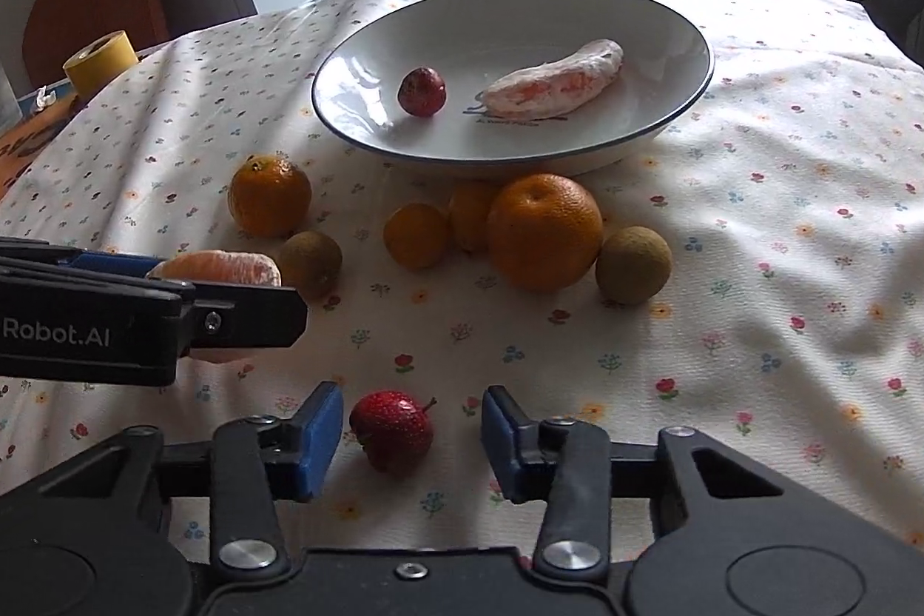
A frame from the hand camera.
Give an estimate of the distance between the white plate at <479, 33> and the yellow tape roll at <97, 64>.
Between the white plate at <479, 33> and the yellow tape roll at <97, 64>, the distance is 41 cm.

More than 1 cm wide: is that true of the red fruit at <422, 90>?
Yes

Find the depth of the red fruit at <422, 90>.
As far as I can tell, the red fruit at <422, 90> is 28 cm from the camera.

